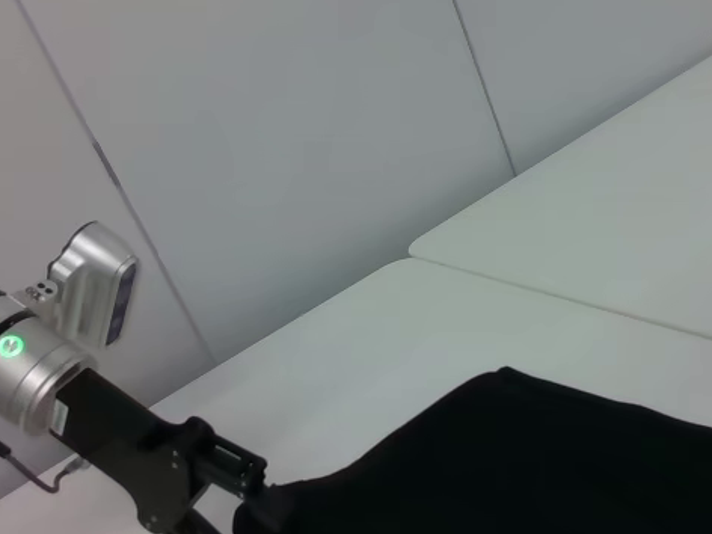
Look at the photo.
Of the wall @ (294,80) and the table @ (641,261), the shallower in depth is the table.
Of the spot at pixel (700,313) and the spot at pixel (471,91), the shallower in depth is the spot at pixel (700,313).
Of the spot at pixel (554,151) and the spot at pixel (326,322), the shallower in depth is the spot at pixel (326,322).
Of the spot at pixel (214,513) and the spot at pixel (251,162), the shallower in depth is the spot at pixel (214,513).
The estimated depth of the spot at pixel (466,130) from the camera is 95.7 centimetres.
